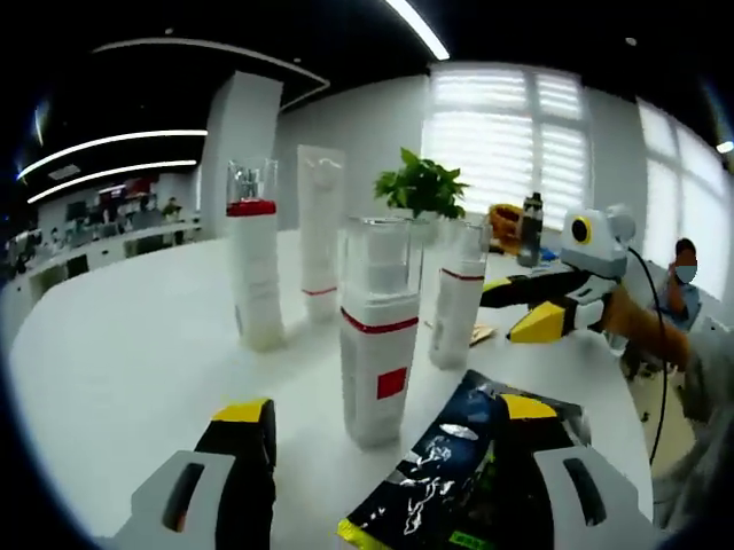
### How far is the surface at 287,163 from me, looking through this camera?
The range from the camera to the surface at 287,163 is 125.4 inches.

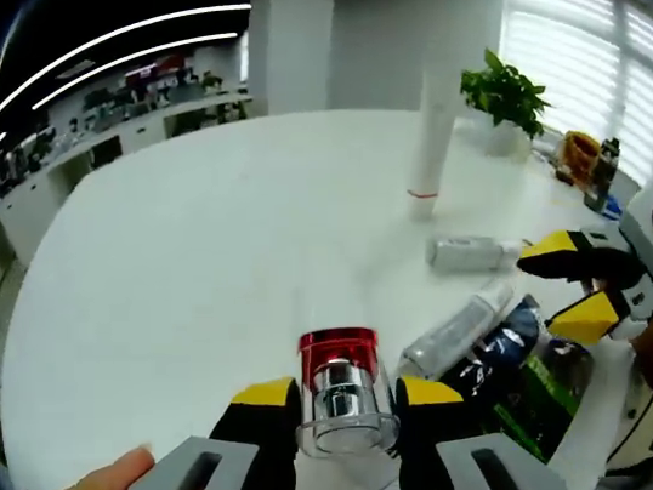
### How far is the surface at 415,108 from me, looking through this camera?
The range from the camera to the surface at 415,108 is 96.3 inches.

